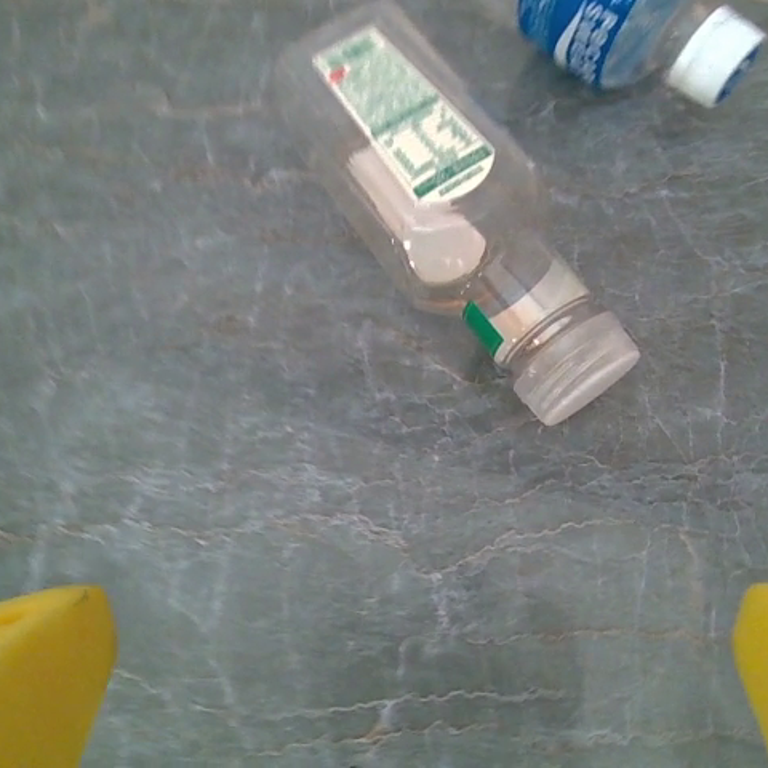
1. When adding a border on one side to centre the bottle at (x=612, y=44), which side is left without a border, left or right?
left
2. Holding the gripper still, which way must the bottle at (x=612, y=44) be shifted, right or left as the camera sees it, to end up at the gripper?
left
